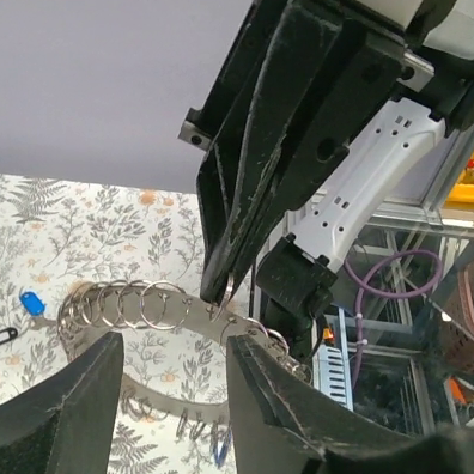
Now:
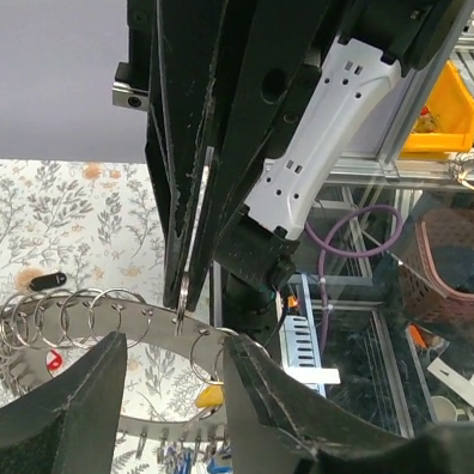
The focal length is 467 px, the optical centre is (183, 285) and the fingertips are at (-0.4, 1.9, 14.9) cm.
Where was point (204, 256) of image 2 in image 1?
[247, 262]
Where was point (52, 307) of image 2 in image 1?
[111, 294]
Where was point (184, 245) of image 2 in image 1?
[234, 252]
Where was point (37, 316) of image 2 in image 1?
[100, 301]
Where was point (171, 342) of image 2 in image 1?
[206, 328]
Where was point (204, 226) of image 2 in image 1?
[252, 239]
